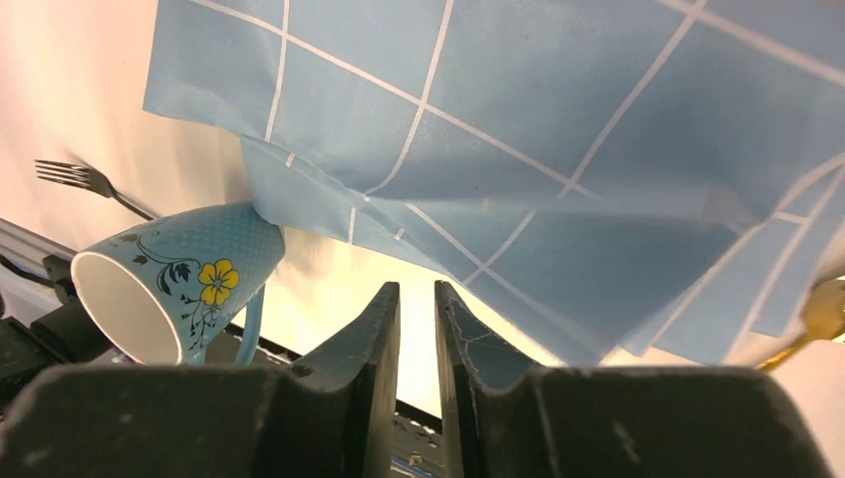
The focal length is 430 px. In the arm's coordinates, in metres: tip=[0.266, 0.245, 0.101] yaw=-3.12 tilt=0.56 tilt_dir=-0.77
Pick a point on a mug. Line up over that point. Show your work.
Mug: pixel (171, 276)
Where the gripper would land: (488, 196)
Offset right in the image ~ -0.144 m
Offset up in the image ~ -0.037 m
Image right, in the arm's axes = (cos(yaw), sin(yaw)) = (cos(-3.12), sin(-3.12)) = (-1.000, -0.022)
Image up, in the arm's axes = (-sin(yaw), cos(yaw)) = (0.022, -1.000)
Move = offset right * image right + offset up * image up = -0.144 * (-1.000, -0.022) + (-0.037) * (0.022, -1.000) = (0.143, 0.040) m
New position = tip + move = (0.266, 0.245) + (0.143, 0.040) = (0.409, 0.285) m
Length of the move = sqrt(0.143**2 + 0.040**2) = 0.148 m
Lined up to begin with (within 0.02 m)? 0.148 >= 0.02, so no
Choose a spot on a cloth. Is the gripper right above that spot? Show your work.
Cloth: pixel (576, 149)
Where the gripper would land: (488, 196)
Offset right in the image ~ 0.039 m
Offset up in the image ~ 0.029 m
Image right, in the arm's axes = (cos(yaw), sin(yaw)) = (cos(-3.12), sin(-3.12)) = (-1.000, -0.022)
Image up, in the arm's axes = (-sin(yaw), cos(yaw)) = (0.022, -1.000)
Move = offset right * image right + offset up * image up = 0.039 * (-1.000, -0.022) + 0.029 * (0.022, -1.000) = (-0.038, -0.030) m
New position = tip + move = (0.266, 0.245) + (-0.038, -0.030) = (0.228, 0.215) m
Length of the move = sqrt((-0.038)**2 + (-0.030)**2) = 0.048 m
Lined up (within 0.02 m)? 0.048 >= 0.02, so no
